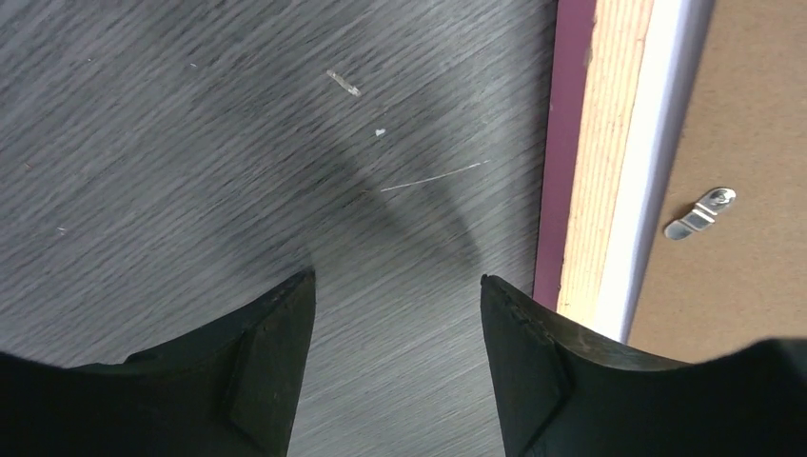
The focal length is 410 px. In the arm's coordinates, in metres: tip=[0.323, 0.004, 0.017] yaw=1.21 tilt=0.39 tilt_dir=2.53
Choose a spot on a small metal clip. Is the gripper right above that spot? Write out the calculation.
Small metal clip: at (713, 204)
Where the gripper would land: (395, 273)
Offset right in the image: about 0.122 m
Offset up in the image: about 0.022 m
Image right, in the arm's axes = (cos(yaw), sin(yaw)) = (cos(1.21), sin(1.21)) = (0.353, 0.936)
Image up, in the arm's axes = (-sin(yaw), cos(yaw)) = (-0.936, 0.353)
Move = offset right * image right + offset up * image up = 0.122 * (0.353, 0.936) + 0.022 * (-0.936, 0.353) = (0.022, 0.122) m
New position = tip + move = (0.323, 0.004) + (0.022, 0.122) = (0.345, 0.126) m
Length of the move = sqrt(0.022^2 + 0.122^2) = 0.124 m
Lined up (within 0.02 m)? 0.124 >= 0.02, so no
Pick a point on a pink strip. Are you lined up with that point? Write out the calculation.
Pink strip: at (547, 270)
Where the gripper would land: (395, 273)
Offset right in the image: about 0.054 m
Offset up in the image: about 0.004 m
Image right, in the arm's axes = (cos(yaw), sin(yaw)) = (cos(1.21), sin(1.21)) = (0.353, 0.936)
Image up, in the arm's axes = (-sin(yaw), cos(yaw)) = (-0.936, 0.353)
Move = offset right * image right + offset up * image up = 0.054 * (0.353, 0.936) + 0.004 * (-0.936, 0.353) = (0.015, 0.052) m
New position = tip + move = (0.323, 0.004) + (0.015, 0.052) = (0.338, 0.056) m
Length of the move = sqrt(0.015^2 + 0.052^2) = 0.054 m
Lined up (within 0.02 m)? 0.054 >= 0.02, so no
